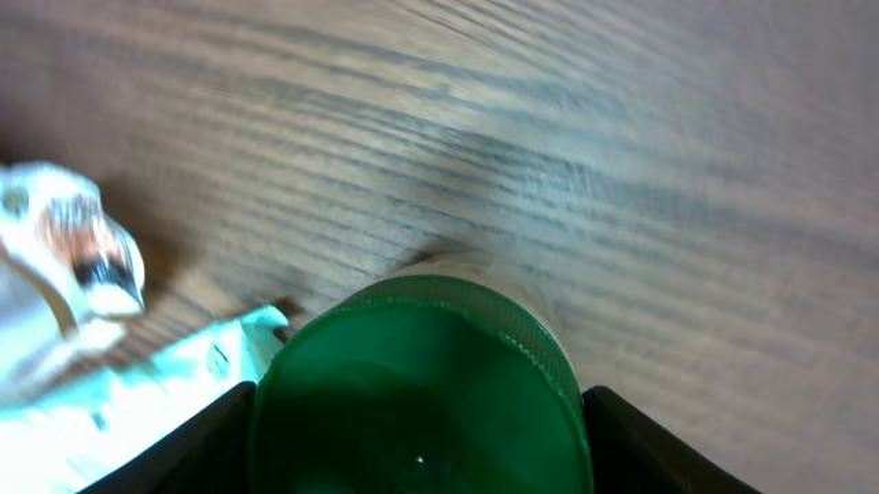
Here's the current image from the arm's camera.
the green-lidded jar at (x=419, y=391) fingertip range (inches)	1.0
